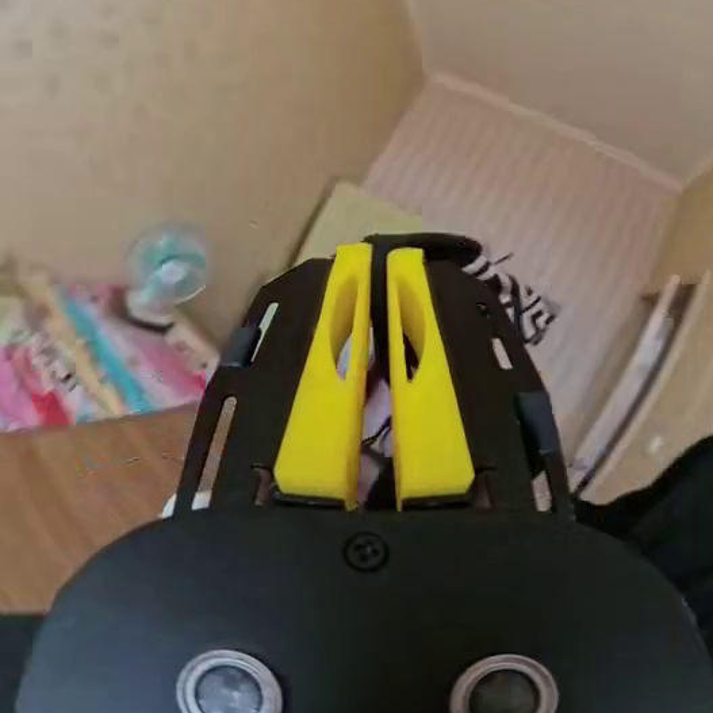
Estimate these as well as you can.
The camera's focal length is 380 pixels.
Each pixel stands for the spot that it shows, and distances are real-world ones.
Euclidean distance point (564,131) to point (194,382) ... 3.16 metres.
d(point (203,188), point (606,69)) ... 2.55 metres.
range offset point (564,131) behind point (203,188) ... 0.74 metres.
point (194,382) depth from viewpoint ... 1.39 metres.
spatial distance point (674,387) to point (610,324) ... 1.14 metres.
